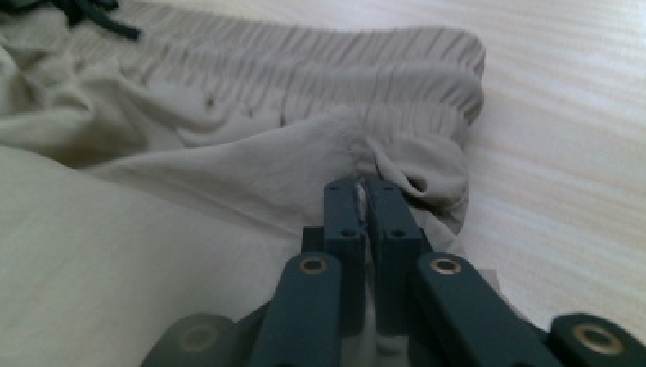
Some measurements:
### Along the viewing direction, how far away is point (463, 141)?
about 127 mm

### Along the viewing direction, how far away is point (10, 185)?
about 124 mm

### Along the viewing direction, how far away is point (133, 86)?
about 156 mm

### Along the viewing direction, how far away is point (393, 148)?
about 114 mm

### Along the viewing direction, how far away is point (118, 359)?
about 92 mm

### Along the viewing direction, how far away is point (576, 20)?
about 158 mm

